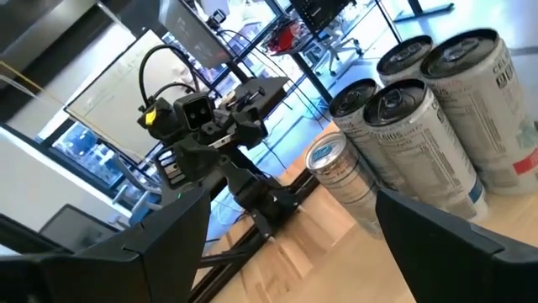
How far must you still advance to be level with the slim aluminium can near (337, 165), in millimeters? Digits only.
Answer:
150
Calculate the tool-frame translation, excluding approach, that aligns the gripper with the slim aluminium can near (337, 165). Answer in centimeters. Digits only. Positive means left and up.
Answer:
-5.1, -5.1
